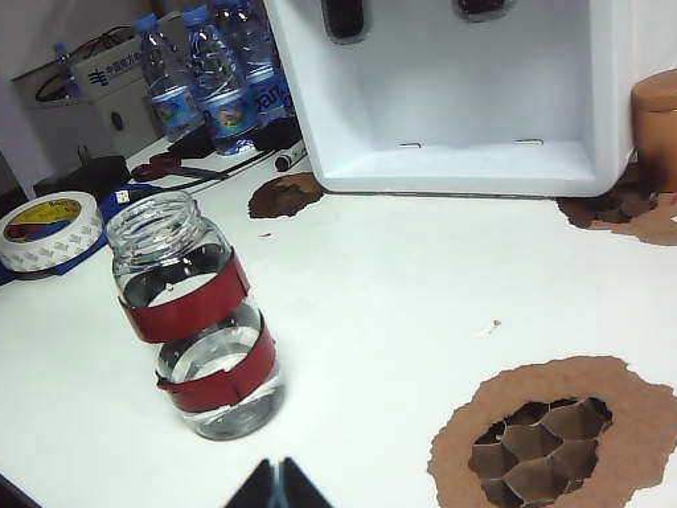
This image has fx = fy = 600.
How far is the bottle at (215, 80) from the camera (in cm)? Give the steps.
True size ~ 6.0 cm
Endpoints: (193, 90), (240, 71)
Size in pixels = sqrt((240 - 193)**2 + (90 - 71)**2) = 51 px
Distance from the camera = focal length * true size / size in pixels = 600 * 6.0 / 51 = 70.6 cm
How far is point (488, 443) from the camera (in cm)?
27.1
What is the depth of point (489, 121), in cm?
46.2
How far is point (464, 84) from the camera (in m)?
0.451
